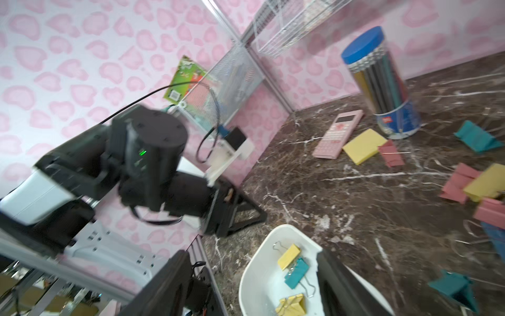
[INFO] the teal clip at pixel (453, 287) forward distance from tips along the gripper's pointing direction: 4.4 centimetres
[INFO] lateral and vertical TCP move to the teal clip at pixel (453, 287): Right 20.4 centimetres, then down 9.9 centimetres
